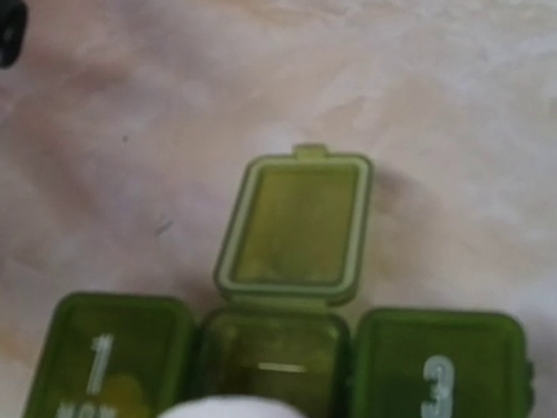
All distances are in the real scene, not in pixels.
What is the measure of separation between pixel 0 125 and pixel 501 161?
0.149 metres

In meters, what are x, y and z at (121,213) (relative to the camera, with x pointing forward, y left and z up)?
(0.179, 0.041, -0.001)

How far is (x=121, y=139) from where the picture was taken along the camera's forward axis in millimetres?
196

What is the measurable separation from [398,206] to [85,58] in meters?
0.120

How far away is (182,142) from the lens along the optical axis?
0.627 ft

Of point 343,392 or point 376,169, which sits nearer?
point 343,392

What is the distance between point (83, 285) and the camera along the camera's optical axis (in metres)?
0.167

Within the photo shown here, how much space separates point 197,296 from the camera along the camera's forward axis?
159 mm

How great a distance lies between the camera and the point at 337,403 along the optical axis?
11.7 centimetres

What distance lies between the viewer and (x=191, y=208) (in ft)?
0.577

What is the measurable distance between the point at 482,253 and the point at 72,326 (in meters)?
0.089

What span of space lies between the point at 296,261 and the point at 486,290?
0.140ft

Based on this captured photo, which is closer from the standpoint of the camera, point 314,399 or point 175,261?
point 314,399

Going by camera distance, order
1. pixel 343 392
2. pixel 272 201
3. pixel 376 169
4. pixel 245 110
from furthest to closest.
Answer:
pixel 245 110 → pixel 376 169 → pixel 272 201 → pixel 343 392

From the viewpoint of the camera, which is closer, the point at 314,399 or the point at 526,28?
the point at 314,399

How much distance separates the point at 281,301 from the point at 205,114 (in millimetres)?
80

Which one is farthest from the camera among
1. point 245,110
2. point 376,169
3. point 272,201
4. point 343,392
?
point 245,110

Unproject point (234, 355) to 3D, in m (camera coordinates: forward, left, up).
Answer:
(0.127, 0.008, -0.027)

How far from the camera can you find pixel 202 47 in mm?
215

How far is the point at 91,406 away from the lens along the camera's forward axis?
0.119 metres

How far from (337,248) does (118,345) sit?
4.6 centimetres

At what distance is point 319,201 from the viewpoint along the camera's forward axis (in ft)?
0.487

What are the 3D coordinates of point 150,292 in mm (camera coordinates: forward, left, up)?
(162, 30, -20)
